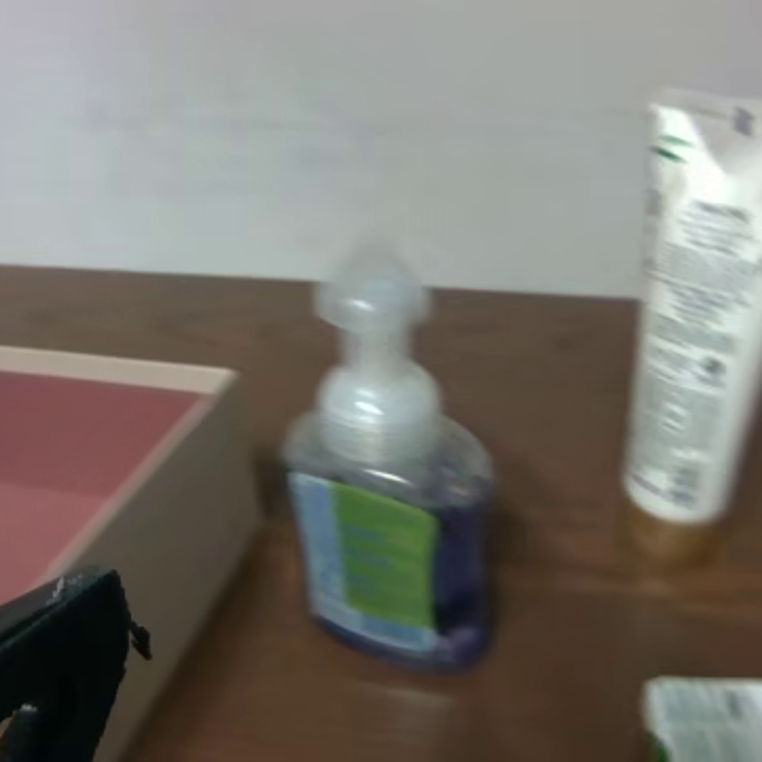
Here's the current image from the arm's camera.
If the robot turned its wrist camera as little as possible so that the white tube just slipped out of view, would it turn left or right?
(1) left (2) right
(1)
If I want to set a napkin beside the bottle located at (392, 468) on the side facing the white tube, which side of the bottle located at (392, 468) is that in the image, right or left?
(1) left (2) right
(2)
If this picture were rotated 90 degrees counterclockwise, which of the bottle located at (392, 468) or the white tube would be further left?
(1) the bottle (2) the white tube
(2)
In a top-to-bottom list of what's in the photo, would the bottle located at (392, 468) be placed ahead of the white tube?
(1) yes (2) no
(2)
